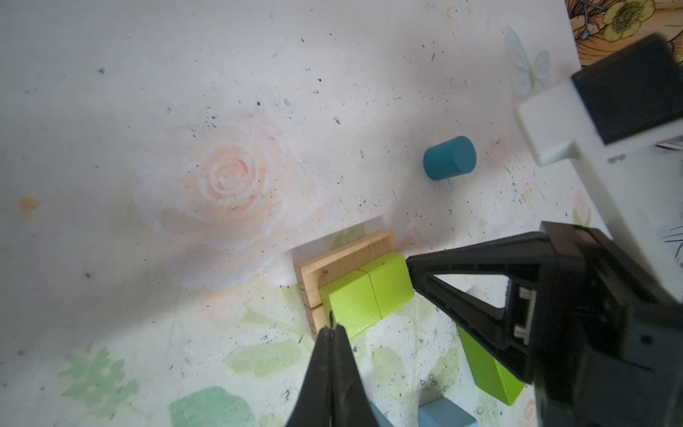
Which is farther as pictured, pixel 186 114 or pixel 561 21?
pixel 561 21

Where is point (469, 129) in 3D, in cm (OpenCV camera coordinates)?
(14.3, -7.5, 25.2)

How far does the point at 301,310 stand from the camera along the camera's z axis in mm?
159

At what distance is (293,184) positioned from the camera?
0.16m

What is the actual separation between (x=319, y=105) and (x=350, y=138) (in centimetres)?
3.2

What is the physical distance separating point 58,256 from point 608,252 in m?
0.26

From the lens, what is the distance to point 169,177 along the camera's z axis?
13.4 cm

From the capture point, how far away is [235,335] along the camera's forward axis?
14.1 centimetres

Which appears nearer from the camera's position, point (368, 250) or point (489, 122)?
point (368, 250)

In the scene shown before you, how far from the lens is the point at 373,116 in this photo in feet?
0.65

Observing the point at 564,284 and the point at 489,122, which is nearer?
the point at 564,284

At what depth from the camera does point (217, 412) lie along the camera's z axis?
134mm

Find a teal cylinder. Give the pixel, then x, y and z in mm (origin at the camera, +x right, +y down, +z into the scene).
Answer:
(449, 159), at (95, -35, 196)

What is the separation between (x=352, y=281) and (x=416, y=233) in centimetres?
9.0

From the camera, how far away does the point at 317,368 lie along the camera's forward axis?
0.235 feet

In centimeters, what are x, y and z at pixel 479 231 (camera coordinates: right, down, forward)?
(14.9, 2.4, 24.4)

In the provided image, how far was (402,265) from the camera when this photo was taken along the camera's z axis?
16.1cm

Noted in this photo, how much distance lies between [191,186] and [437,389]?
238mm
